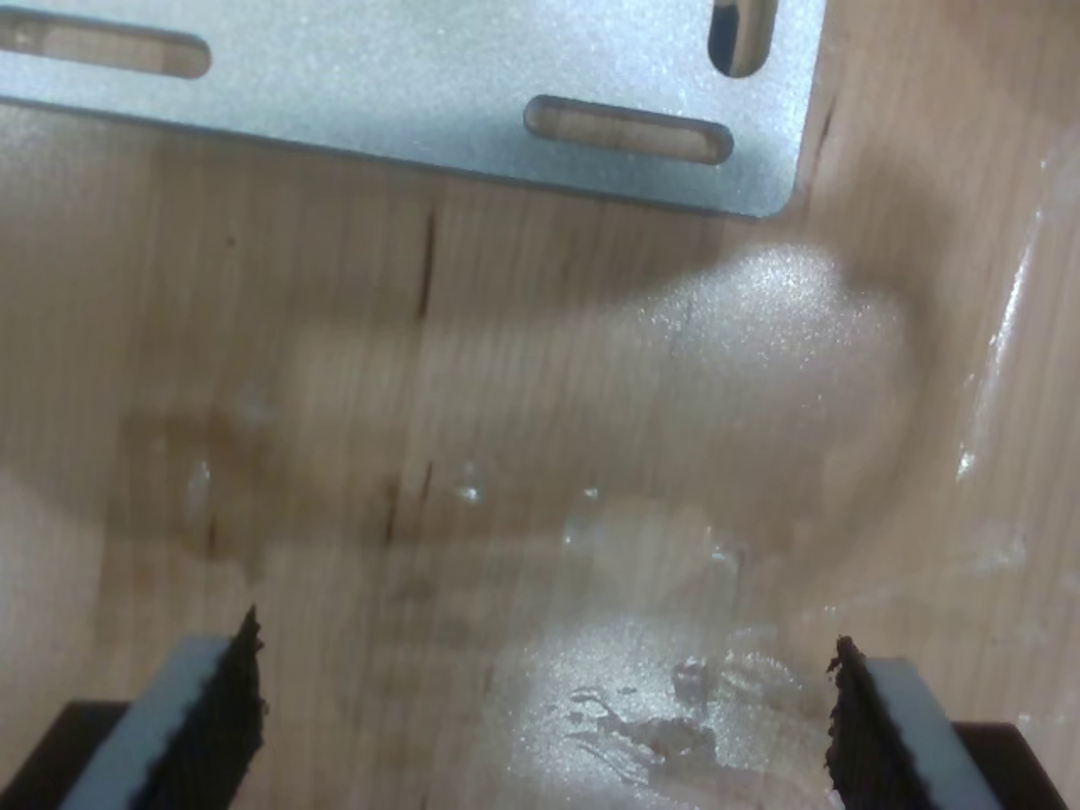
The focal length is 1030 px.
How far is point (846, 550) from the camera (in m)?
0.17
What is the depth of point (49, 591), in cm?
16.4
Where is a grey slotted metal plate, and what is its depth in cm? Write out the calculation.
Position in the image: (424, 86)
Opposite edges: (70, 107), (807, 107)
Span in the image = 807 - 70 = 737 px
Physical span ~ 10.8 cm
Depth = focal length * physical span / span in the image = 1030 * 10.8 / 737 = 15.1 cm
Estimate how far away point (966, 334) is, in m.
0.17
